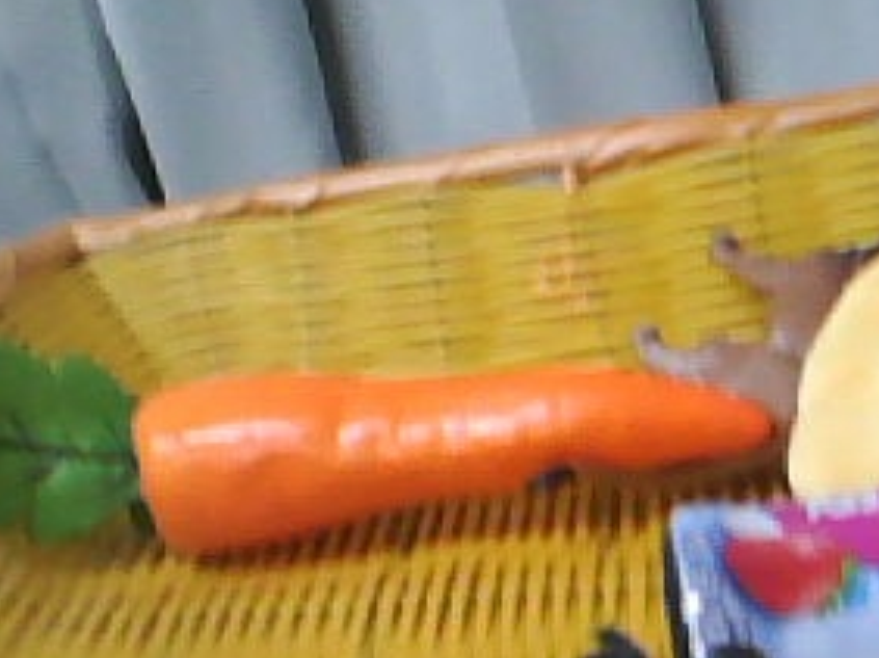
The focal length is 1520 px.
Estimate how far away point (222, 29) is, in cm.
61.2
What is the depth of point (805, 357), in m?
0.343
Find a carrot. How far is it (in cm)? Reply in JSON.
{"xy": [254, 459], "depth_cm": 33.2}
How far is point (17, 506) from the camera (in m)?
0.339
